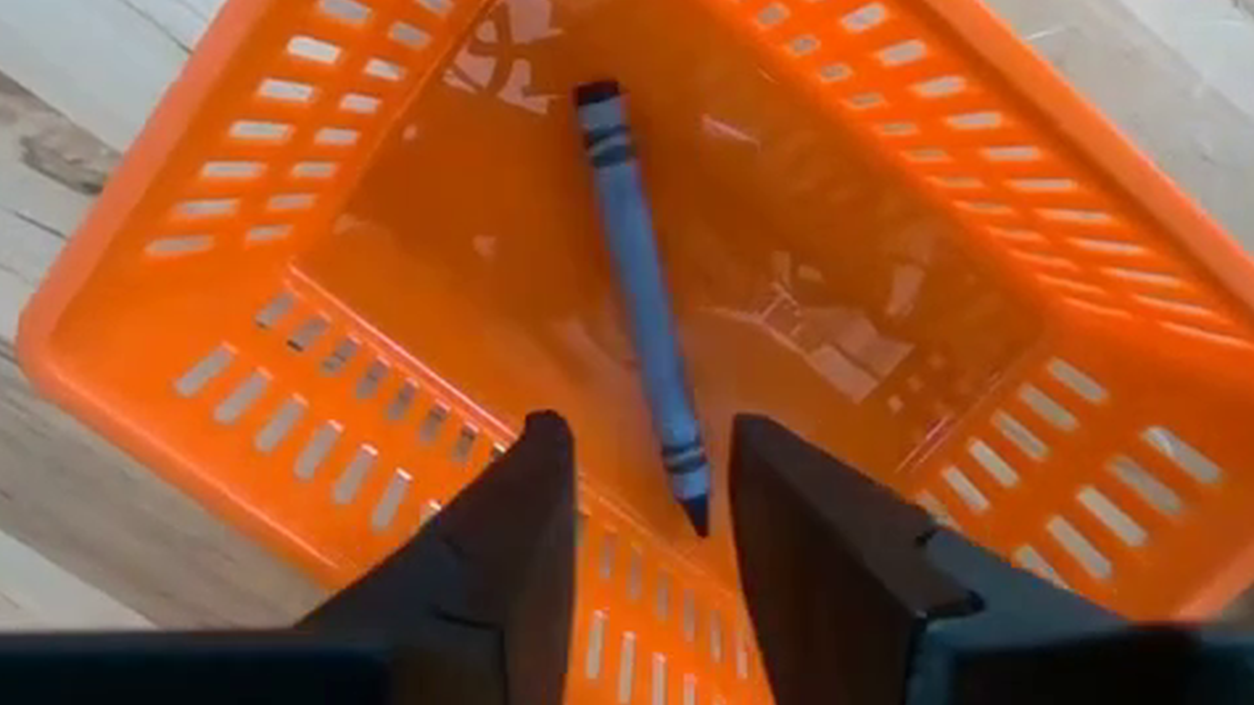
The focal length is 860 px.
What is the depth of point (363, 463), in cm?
14.0
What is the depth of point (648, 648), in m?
0.15
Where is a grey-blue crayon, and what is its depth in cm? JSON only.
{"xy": [632, 281], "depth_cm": 15.9}
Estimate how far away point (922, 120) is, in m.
0.13
